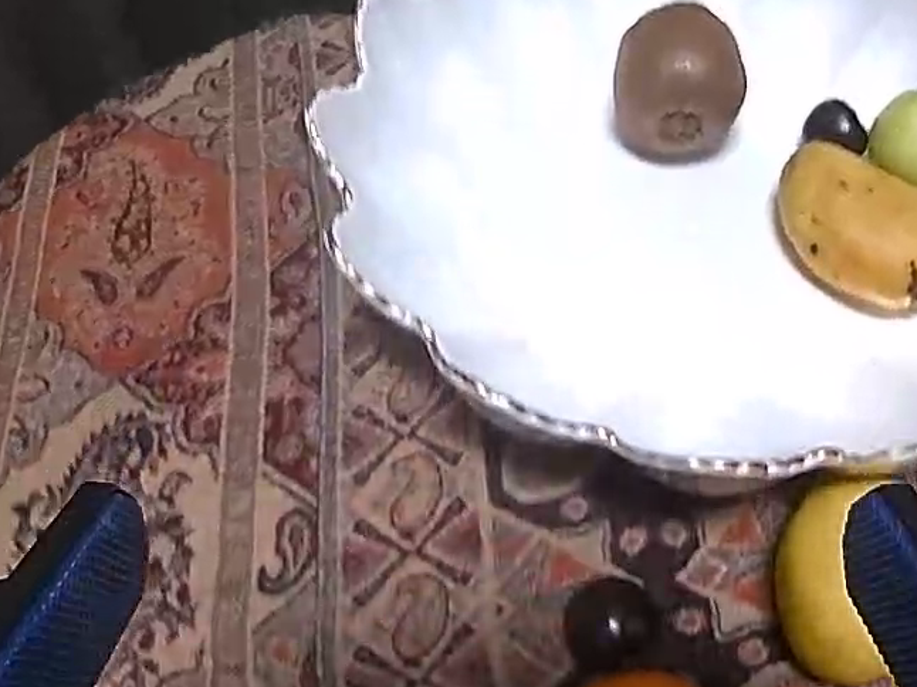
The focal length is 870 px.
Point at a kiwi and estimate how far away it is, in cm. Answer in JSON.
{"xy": [680, 84], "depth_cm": 32.0}
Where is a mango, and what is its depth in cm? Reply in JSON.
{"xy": [865, 229], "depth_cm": 28.6}
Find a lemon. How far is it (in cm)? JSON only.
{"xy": [812, 595], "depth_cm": 21.1}
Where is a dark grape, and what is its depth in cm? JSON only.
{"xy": [833, 127], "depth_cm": 33.0}
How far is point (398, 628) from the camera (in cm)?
24.8
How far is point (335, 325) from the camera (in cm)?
32.0
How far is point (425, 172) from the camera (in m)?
0.331
